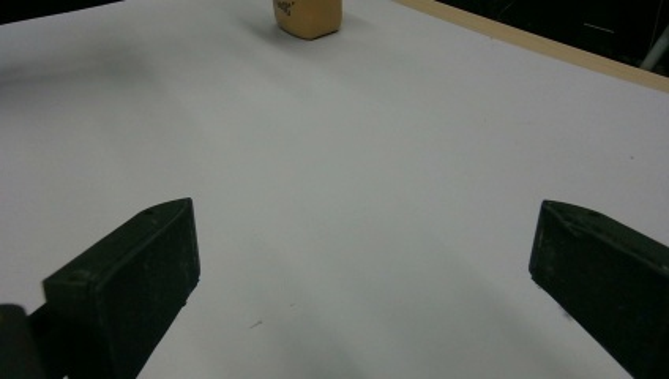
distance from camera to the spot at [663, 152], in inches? 9.7
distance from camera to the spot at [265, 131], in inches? 10.6
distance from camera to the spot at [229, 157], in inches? 9.8
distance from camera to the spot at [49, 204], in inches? 8.6
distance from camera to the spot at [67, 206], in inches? 8.6
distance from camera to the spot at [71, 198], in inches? 8.8
